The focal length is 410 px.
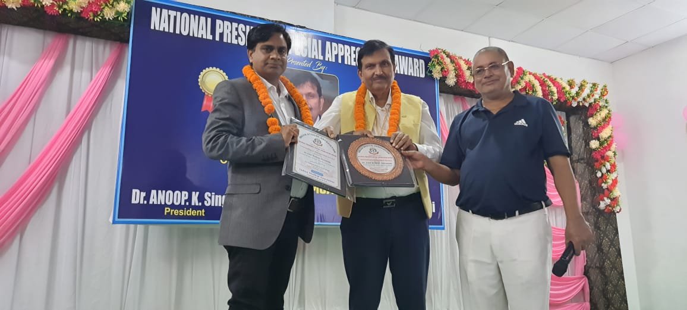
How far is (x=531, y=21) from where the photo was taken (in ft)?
15.9

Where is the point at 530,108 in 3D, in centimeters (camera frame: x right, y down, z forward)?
(86, -21, 187)

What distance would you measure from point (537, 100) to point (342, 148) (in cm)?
96

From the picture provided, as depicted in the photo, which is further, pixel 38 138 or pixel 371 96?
pixel 38 138

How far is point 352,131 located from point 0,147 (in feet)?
8.54

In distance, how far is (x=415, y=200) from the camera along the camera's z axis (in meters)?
1.82

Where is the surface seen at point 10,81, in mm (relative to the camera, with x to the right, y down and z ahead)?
(-2442, -541, 2984)

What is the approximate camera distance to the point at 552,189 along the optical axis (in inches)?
194

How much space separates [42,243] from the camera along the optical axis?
2908 millimetres

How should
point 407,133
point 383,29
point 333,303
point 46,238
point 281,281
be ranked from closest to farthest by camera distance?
point 281,281 → point 407,133 → point 46,238 → point 333,303 → point 383,29

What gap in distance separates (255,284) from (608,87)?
637 centimetres

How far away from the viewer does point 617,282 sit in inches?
202

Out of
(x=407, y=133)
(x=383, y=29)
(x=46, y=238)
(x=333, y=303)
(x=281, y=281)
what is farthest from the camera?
(x=383, y=29)

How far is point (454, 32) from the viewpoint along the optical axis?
16.4 ft

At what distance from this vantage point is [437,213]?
396 centimetres

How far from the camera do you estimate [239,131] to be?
5.26ft

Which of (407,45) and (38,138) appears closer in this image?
(38,138)

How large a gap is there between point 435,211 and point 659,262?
3560 mm

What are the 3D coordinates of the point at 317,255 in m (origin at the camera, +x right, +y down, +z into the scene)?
(-0.24, 0.93, 3.78)

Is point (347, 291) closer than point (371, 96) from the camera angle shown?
No

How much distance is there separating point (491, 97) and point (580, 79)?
15.6ft

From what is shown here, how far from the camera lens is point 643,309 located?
5.39 meters

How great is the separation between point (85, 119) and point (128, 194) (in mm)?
754
